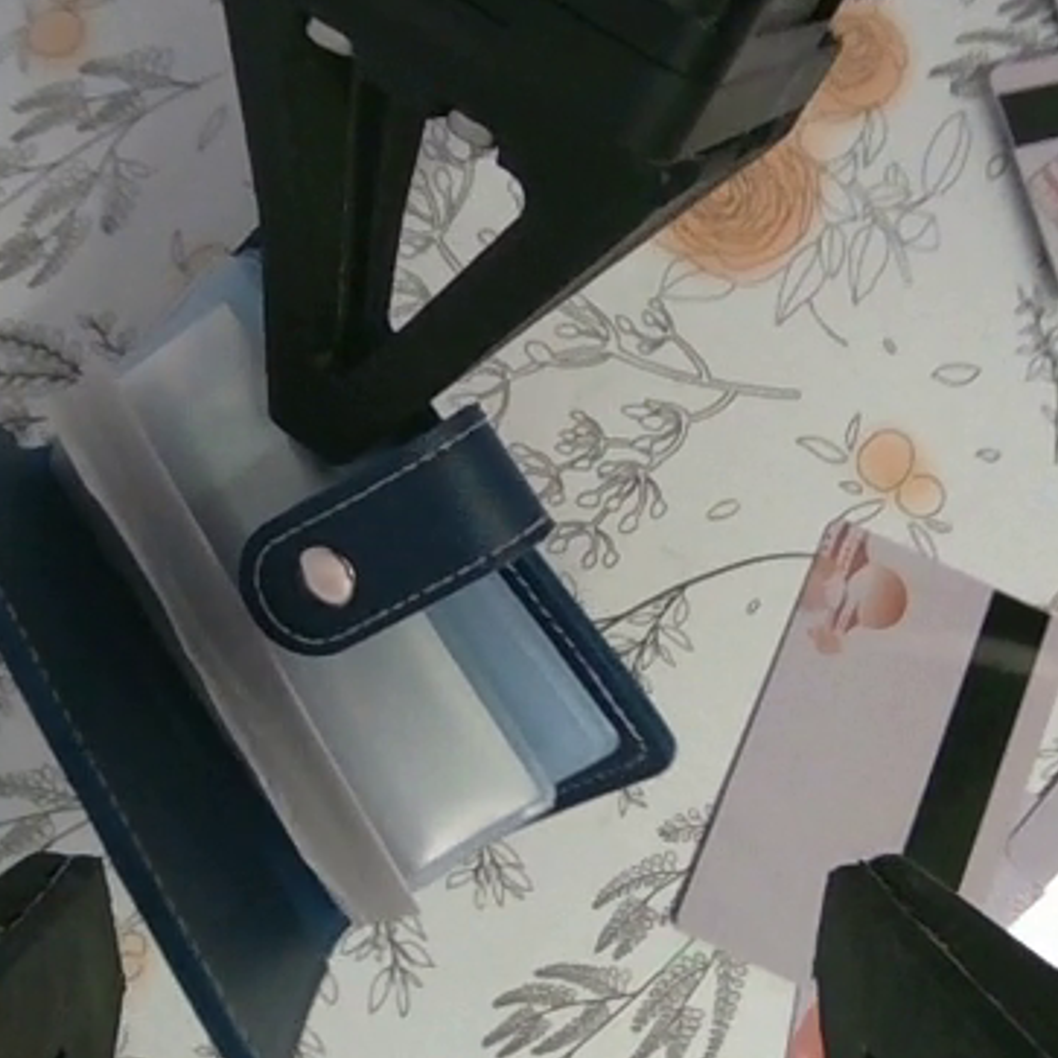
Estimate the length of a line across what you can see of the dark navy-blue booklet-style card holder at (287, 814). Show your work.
Actual span ~ 7.1 cm
Opposite edges: (58, 753), (527, 487)
Span in the image = sqrt((527 - 58)**2 + (753 - 487)**2) = 539 px
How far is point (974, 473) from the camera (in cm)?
25.5
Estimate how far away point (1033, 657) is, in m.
0.249
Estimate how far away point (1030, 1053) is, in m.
0.063
